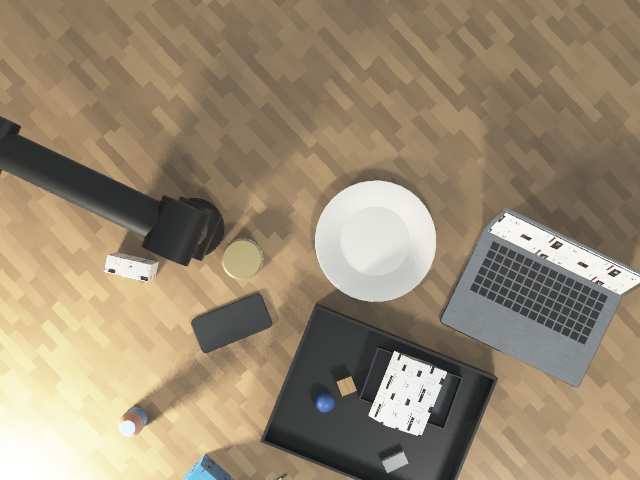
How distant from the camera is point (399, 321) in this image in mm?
3614

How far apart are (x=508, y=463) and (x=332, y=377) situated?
16.02 inches

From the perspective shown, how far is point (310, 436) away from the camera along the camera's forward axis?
3.616 m

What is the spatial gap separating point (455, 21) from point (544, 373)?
75.1 centimetres

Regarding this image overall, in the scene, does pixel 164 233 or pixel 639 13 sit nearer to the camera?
pixel 164 233

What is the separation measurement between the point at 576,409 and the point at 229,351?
2.393 ft

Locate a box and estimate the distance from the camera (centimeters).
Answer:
(407,393), 351.8 centimeters

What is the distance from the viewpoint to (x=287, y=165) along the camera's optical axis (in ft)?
11.832

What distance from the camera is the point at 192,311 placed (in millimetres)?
3613

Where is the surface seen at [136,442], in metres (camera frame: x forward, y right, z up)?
(3.620, -0.381, -0.420)

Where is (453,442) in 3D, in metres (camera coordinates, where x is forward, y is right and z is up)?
(3.616, 0.277, -0.420)

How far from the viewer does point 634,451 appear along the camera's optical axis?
3.619 metres

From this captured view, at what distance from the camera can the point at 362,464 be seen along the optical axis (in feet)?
11.868

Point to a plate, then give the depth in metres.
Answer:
(375,241), 3.606 metres

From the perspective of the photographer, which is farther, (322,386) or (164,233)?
(322,386)

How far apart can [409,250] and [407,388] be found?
0.292 metres

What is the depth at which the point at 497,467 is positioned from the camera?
3.620 metres

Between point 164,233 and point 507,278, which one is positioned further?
point 507,278

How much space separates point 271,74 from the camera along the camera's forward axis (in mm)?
3602
